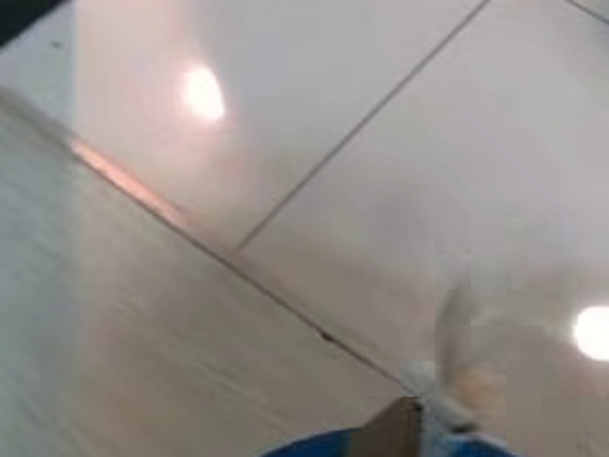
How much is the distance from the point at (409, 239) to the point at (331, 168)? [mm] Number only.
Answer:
114
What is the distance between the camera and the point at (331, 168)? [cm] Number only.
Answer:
95.1
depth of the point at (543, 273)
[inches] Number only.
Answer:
34.5
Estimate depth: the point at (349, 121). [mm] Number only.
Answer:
983
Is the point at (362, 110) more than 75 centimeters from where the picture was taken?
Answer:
yes
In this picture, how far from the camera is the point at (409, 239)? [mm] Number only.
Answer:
903
